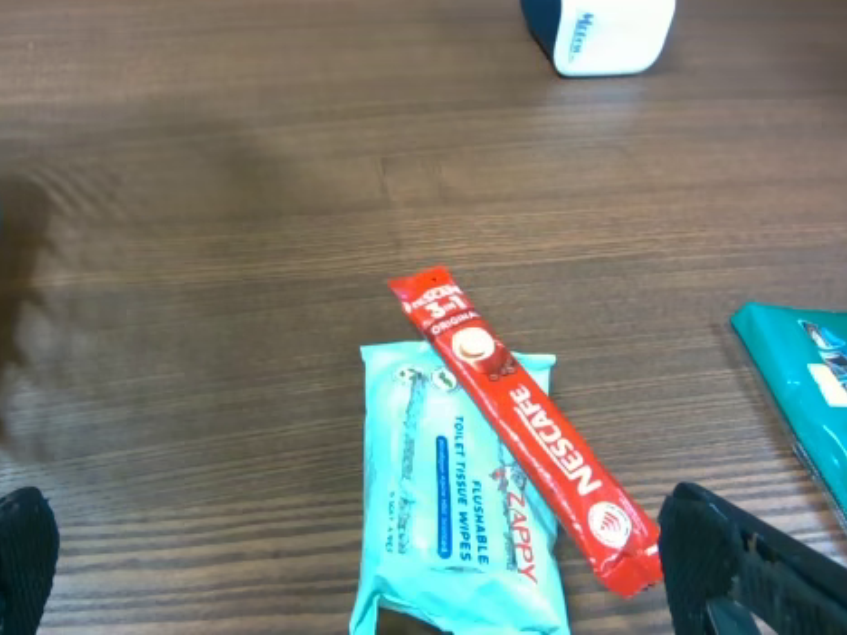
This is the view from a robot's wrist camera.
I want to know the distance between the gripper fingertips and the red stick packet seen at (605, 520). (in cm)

~14.0cm

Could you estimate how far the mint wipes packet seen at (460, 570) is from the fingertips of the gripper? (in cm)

~11.0cm

